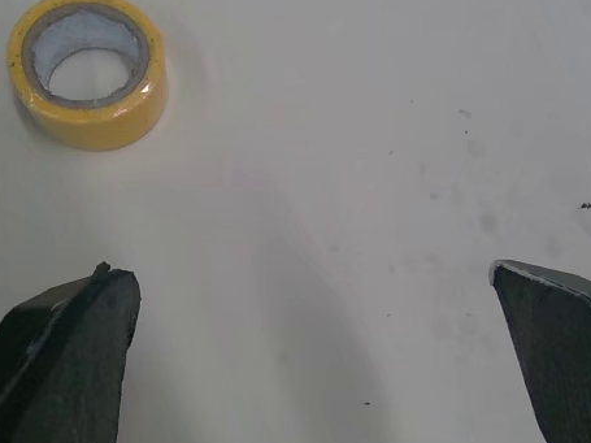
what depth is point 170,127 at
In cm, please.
14.8 centimetres
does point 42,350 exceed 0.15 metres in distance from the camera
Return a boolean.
false
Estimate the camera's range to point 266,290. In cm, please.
13.7 centimetres
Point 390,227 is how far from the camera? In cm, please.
15.0 centimetres
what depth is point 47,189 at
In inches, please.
5.3 inches
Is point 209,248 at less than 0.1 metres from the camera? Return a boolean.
false
